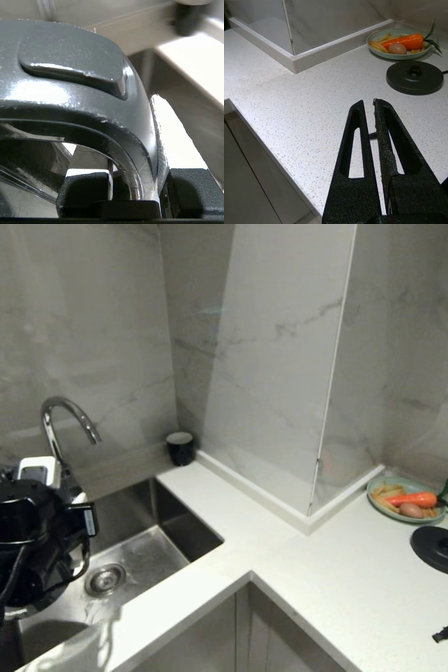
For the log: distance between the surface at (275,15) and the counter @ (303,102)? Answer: 235 mm
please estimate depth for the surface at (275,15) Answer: 580 mm
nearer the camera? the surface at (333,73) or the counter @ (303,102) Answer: The counter @ (303,102)
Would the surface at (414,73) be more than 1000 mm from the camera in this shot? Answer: No
